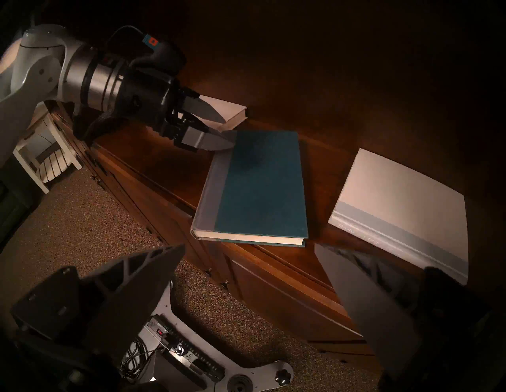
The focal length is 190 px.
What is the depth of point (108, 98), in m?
0.202
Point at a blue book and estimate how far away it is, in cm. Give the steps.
Pixel: (252, 202)
Opposite edges: (205, 183), (303, 189)
Apparent size = √((303 - 205)² + (189 - 183)²) = 98 px
Real size ≈ 15.8 cm
Depth = focal length · real size / apparent size = 190 · 15.8 / 98 = 30.6 cm
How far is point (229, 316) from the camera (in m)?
0.866
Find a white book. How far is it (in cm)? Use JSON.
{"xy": [390, 206], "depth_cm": 28.5}
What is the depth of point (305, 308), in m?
0.305
